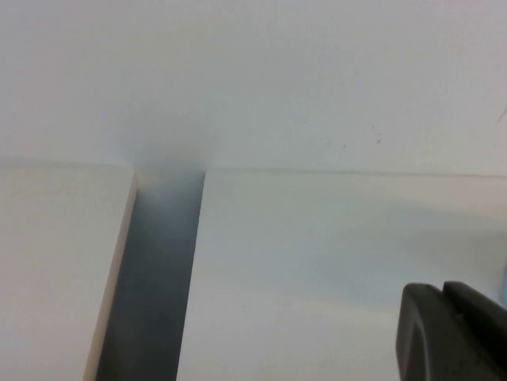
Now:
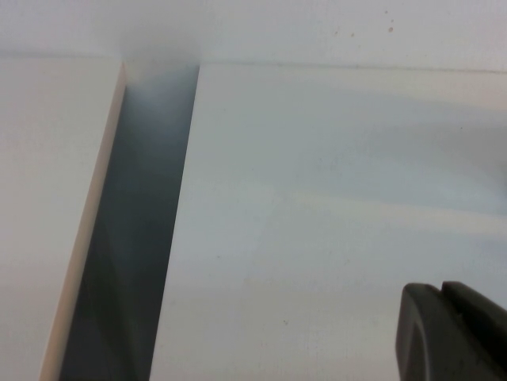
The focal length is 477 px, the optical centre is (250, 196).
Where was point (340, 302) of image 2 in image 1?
out of view
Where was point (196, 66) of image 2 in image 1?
[202, 173]
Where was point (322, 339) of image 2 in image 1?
out of view
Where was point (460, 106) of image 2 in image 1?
[448, 210]
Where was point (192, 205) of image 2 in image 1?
[198, 313]
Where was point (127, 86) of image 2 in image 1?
[138, 191]
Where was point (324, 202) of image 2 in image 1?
[322, 308]
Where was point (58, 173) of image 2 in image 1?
[73, 282]
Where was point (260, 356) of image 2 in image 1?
out of view
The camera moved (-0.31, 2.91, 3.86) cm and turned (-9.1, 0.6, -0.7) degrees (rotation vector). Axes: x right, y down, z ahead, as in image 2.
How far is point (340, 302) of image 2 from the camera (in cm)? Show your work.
In image 1: out of view, so can't triangulate
Depth ≈ 37.4 cm
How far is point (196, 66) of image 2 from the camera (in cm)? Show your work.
In image 1: (202, 173)
Lens distortion: small
With the camera's turn undone = (202, 173) rotated by (9.1, -0.6, 0.7) degrees = (197, 95)
Parallax in y = 95 - 66 = 29 px
Pixels from centre = 95 - 196 = -101 px
Depth = (focal length × move down - pixels from centre × move ahead) / parallax = (477 × 2.91 - (-101) × 3.86) / 29 = (1388.07 - (-389.86)) / 29 = 1777.93 / 29 = 61.3 cm
